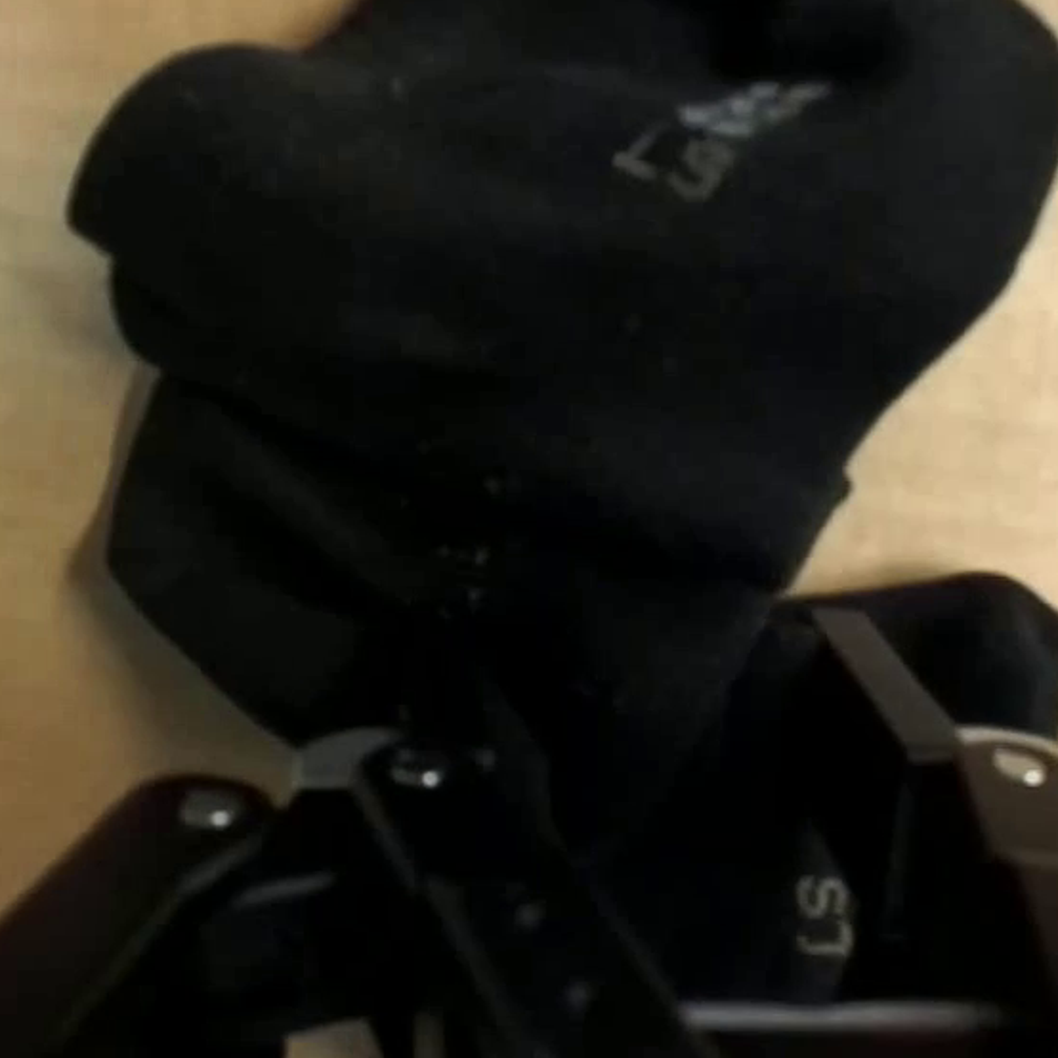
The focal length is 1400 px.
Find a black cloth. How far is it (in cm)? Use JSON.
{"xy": [558, 245], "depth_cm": 14.3}
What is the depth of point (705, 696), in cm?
15.6
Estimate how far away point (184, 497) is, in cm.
16.7
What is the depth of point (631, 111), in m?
0.146
